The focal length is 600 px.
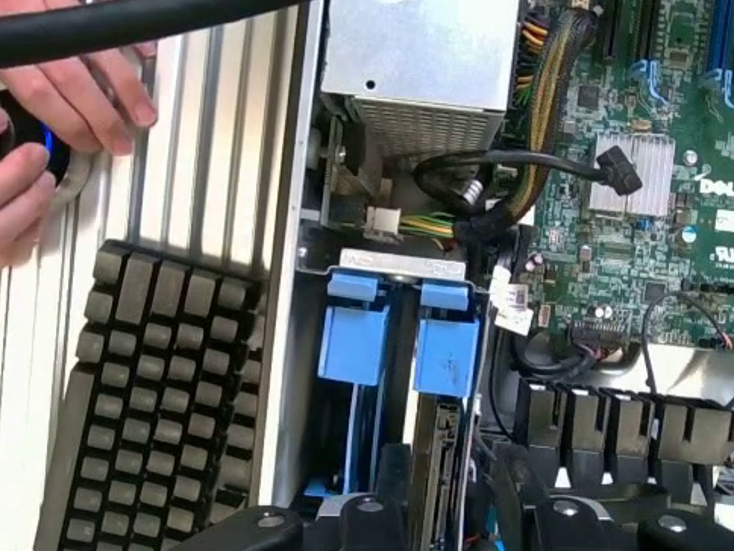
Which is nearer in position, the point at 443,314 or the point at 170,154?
the point at 443,314

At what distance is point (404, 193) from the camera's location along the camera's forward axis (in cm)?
35.3

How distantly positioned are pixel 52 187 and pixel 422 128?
223 millimetres

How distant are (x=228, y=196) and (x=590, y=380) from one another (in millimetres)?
251

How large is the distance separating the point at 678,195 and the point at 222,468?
0.309m

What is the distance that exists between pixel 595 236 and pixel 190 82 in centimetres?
26.5

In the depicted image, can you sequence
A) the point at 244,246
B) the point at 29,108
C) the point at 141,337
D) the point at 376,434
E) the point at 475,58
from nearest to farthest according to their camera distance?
the point at 475,58 < the point at 376,434 < the point at 29,108 < the point at 141,337 < the point at 244,246

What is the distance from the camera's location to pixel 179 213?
1.264 ft

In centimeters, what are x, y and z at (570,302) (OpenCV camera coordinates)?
(11.9, 1.6, 34.1)

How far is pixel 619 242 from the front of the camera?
33.7 centimetres

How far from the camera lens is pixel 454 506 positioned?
0.218m

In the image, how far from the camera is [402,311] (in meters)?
0.242

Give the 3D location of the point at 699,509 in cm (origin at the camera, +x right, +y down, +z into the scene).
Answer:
(15.0, 10.5, 25.4)

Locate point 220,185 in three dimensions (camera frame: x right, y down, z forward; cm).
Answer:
(-9.1, -5.6, 38.3)

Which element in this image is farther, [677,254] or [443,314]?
[677,254]

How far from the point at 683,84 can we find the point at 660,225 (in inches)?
3.21

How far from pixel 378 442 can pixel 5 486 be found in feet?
0.941

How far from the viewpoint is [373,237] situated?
0.268 meters

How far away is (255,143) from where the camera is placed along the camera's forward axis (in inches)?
14.96

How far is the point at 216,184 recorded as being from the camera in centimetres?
38.3

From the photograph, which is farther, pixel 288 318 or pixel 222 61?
pixel 222 61

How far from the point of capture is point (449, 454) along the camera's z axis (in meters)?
0.217

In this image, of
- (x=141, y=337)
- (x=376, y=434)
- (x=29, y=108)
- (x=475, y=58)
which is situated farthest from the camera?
(x=141, y=337)
